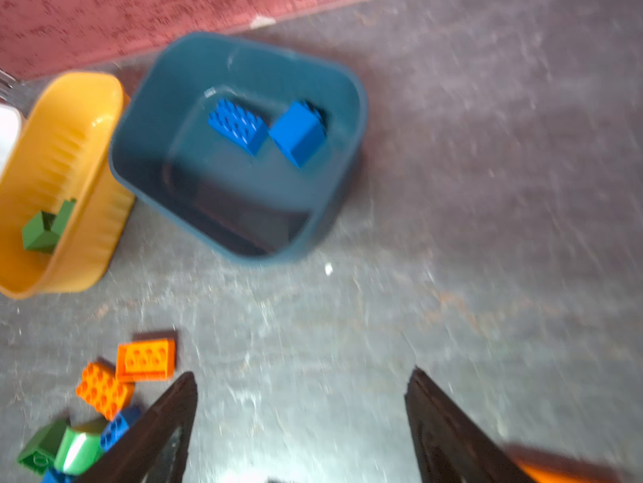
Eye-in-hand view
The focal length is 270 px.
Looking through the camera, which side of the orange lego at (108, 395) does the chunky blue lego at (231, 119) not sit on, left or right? left
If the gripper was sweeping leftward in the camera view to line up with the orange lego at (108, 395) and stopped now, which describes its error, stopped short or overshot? stopped short
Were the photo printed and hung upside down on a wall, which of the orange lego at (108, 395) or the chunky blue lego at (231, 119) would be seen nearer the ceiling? the orange lego
